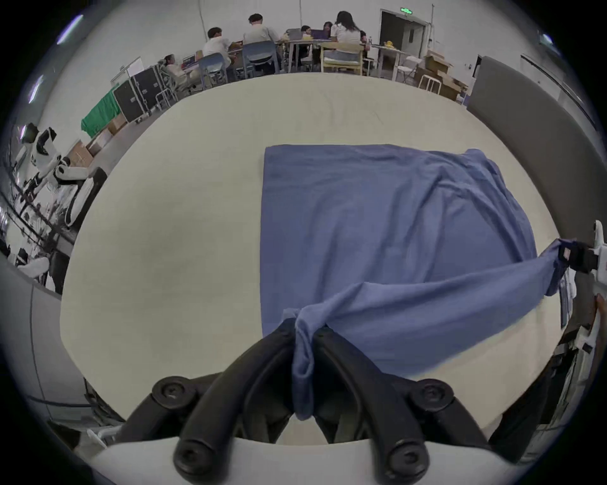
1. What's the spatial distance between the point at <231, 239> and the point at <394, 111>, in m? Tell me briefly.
The point at <231, 239> and the point at <394, 111> are 0.617 metres apart.
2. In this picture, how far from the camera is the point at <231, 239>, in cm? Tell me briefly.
The point at <231, 239> appears at a camera distance of 24.4 centimetres.
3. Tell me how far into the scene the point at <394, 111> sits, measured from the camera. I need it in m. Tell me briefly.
The depth of the point at <394, 111> is 0.438 metres.
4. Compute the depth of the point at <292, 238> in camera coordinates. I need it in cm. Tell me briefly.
The point at <292, 238> sits 23.9 centimetres from the camera.
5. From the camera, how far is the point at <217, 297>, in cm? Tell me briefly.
Relative to the camera, the point at <217, 297> sits at a depth of 20.8 centimetres.
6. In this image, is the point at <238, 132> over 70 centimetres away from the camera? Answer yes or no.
No.
